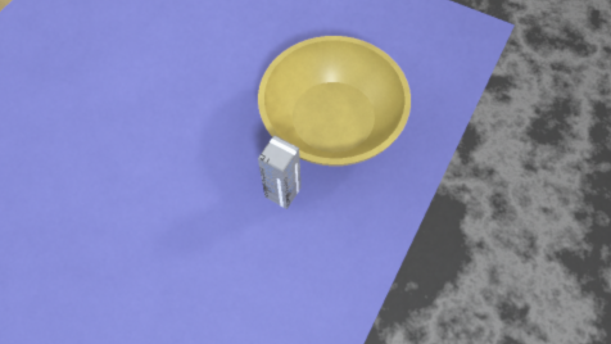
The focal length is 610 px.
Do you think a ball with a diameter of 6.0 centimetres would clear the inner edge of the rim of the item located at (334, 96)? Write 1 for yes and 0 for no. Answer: 1
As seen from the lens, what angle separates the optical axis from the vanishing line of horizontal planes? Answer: 64°
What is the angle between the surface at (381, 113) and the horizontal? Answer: 44°
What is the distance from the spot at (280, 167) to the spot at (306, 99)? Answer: 9.3 centimetres
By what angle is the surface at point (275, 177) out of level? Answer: 90°
